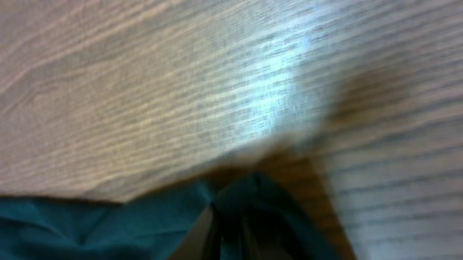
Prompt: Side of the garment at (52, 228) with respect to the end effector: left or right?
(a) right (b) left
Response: b

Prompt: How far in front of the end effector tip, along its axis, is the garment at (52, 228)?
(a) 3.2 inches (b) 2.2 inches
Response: a

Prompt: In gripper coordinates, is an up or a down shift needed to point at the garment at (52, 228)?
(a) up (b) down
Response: b

